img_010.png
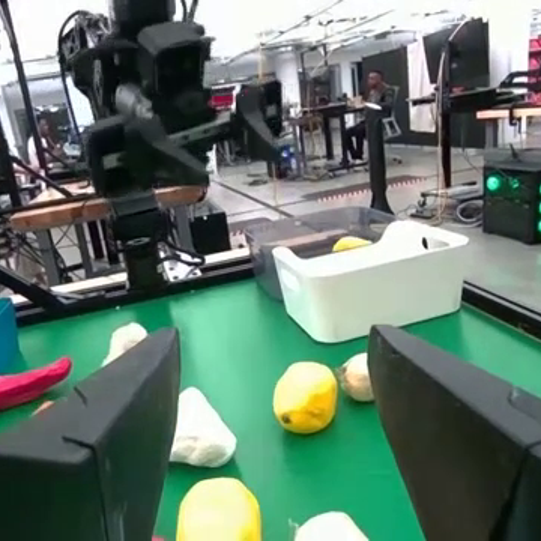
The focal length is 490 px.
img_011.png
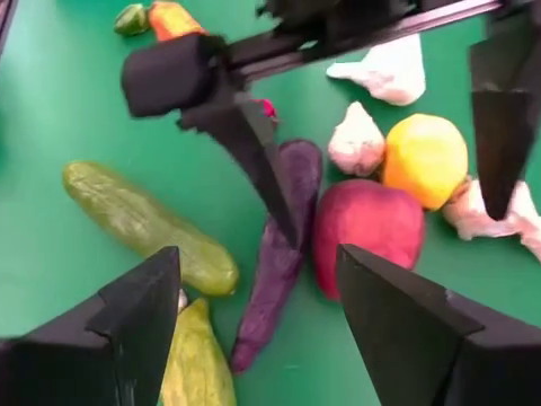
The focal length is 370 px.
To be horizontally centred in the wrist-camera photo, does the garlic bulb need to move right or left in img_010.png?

left

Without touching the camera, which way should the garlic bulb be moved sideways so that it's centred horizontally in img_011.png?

left

